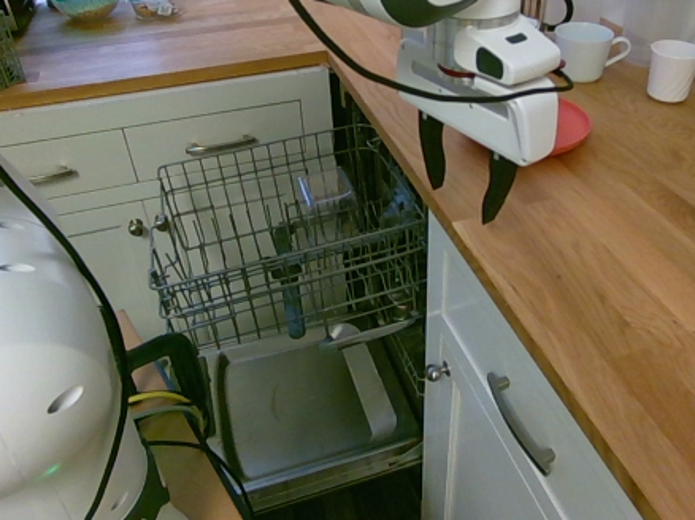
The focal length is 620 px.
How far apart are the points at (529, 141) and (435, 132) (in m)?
0.148
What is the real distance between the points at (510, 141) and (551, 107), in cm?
4.9
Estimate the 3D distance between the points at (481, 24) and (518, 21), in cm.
4.5
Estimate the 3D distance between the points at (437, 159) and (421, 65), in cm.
11.0
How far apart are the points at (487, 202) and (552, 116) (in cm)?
12.4
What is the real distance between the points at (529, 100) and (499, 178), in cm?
10.6
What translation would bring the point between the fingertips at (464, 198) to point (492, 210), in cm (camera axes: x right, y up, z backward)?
2.6, -1.0, 4.4
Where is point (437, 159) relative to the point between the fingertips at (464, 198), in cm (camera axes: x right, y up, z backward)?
-3.0, 4.5, -0.5
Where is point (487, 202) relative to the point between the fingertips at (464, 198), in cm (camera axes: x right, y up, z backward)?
2.0, -0.2, 5.1
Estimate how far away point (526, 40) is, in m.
0.552
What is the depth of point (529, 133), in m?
0.553
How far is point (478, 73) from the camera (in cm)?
56.5
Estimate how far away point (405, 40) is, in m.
0.656
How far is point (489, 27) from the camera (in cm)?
54.9
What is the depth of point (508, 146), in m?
0.579
